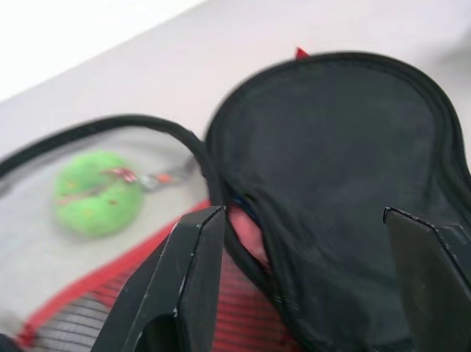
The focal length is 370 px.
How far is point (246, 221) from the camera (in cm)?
20.4
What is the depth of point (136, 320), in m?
0.06
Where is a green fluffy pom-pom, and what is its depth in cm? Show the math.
Position in the image: (98, 201)
Opposite edges: (56, 202), (139, 186)
Size in pixels = sqrt((139 - 56)**2 + (202 - 186)**2) = 85 px
True size ~ 6.2 cm
Depth = focal length * true size / size in pixels = 370 * 6.2 / 85 = 27.0 cm
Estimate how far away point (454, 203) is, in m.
0.20
